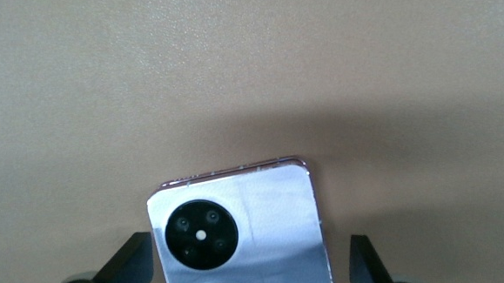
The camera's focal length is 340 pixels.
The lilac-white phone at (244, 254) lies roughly 1.5 cm from the fingertips.
